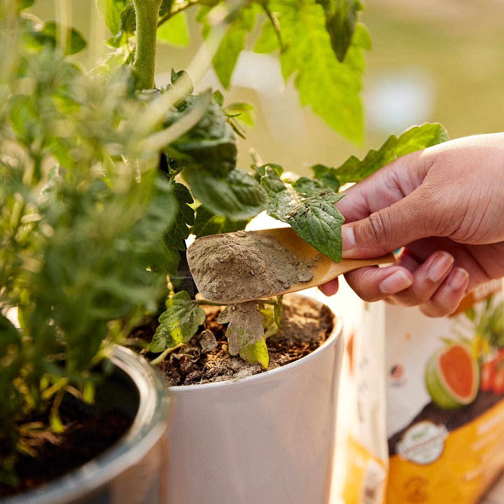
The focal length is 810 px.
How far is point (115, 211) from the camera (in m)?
0.29
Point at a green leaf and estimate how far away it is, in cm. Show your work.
Location: (390, 151)
Opposite edges: (319, 174), (443, 127)
Size in the image = √((443 − 319)² + (174 − 127)²) = 133 px
True size ≈ 7.8 cm
Distance from the camera = focal length × true size / size in the image = 810 × 7.8 / 133 = 47.5 cm
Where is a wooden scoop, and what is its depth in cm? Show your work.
Location: (282, 241)
Opposite edges: (190, 268), (394, 259)
Size in the image = √((394 − 190)² + (268 − 259)²) = 204 px
True size ≈ 11.5 cm
Distance from the camera = focal length × true size / size in the image = 810 × 11.5 / 204 = 45.7 cm
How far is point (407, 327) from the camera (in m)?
0.60
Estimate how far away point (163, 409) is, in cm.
30.7
